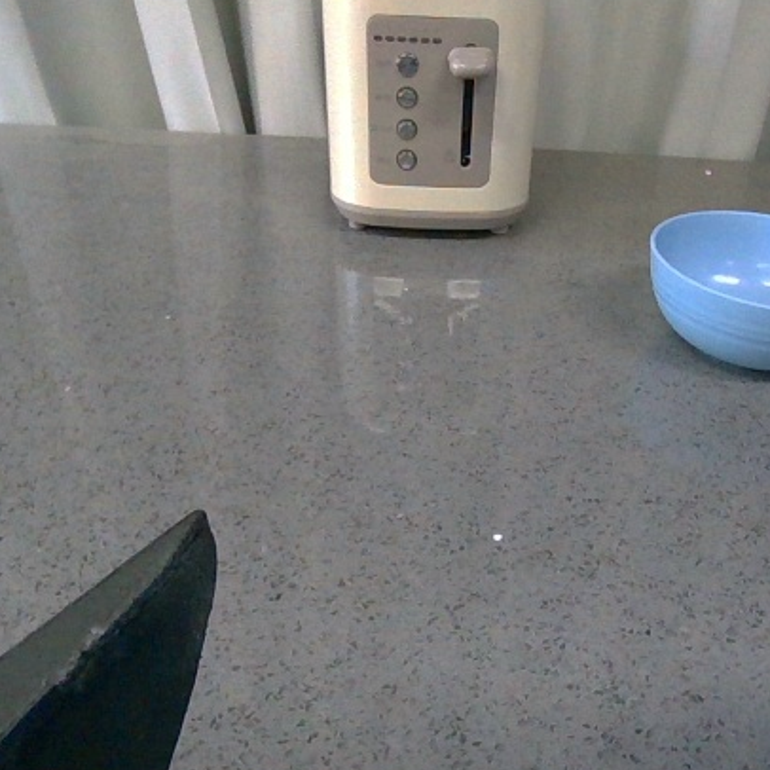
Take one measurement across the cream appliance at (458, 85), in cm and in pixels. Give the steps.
Physical size ≈ 14.2 cm
Edges: (327, 85), (535, 85)
Size in pixels = 535 − 327 = 208 px
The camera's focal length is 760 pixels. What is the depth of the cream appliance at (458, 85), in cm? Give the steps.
Distance from the camera = focal length × physical size / size in pixels = 760 × 14.2 / 208 = 51.9 cm
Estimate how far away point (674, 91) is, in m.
0.756
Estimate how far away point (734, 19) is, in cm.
70.4
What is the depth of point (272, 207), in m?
0.626
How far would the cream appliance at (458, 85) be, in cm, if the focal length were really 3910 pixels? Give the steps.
Distance from the camera = focal length × physical size / size in pixels = 3910 × 14.2 / 208 = 266.9 cm
